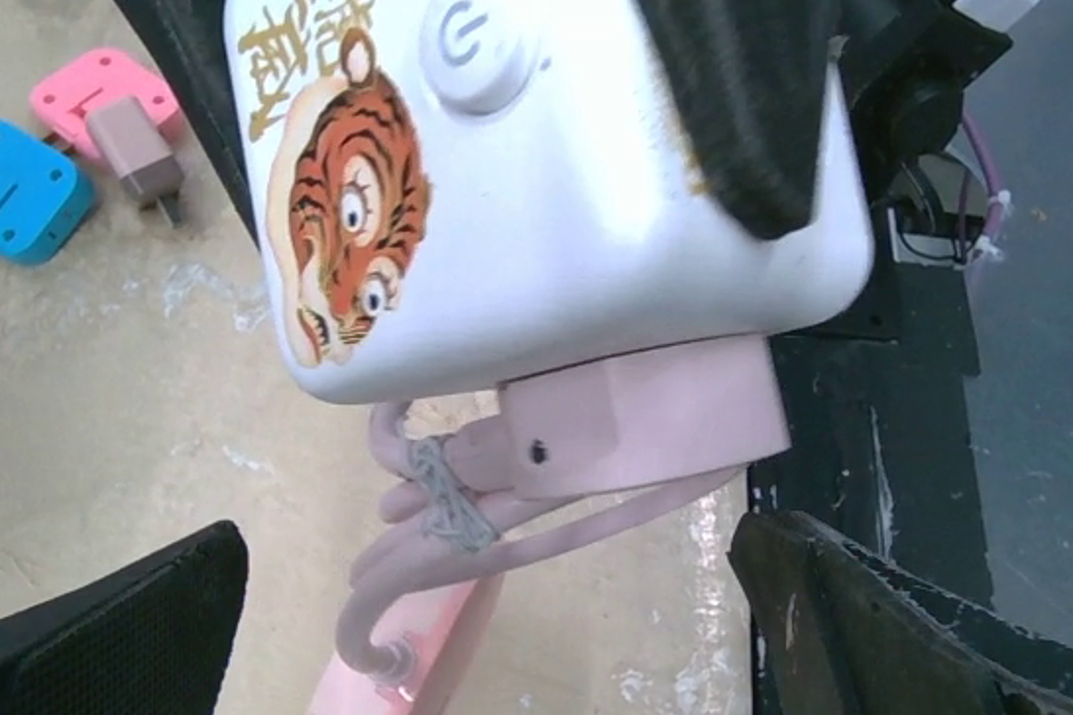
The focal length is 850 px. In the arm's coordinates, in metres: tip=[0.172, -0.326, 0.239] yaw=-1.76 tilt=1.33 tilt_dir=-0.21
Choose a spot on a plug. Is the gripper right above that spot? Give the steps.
Plug: pixel (124, 134)
Spot straight below the gripper: (512, 530)
Error right in the picture: about -0.180 m
Error up in the picture: about 0.240 m
Picture right, in the arm's axes = (cos(yaw), sin(yaw)) = (cos(-1.76), sin(-1.76)) = (-0.188, -0.982)
Picture up, in the arm's axes = (-sin(yaw), cos(yaw)) = (0.982, -0.188)
Move = error right * picture right + error up * picture up = -0.180 * (-0.188, -0.982) + 0.240 * (0.982, -0.188) = (0.270, 0.132) m
Goal = tip + move = (0.172, -0.326) + (0.270, 0.132) = (0.442, -0.194) m
Length of the move = sqrt(0.270^2 + 0.132^2) = 0.301 m
Lined up (within 0.02 m)? 0.301 >= 0.02, so no
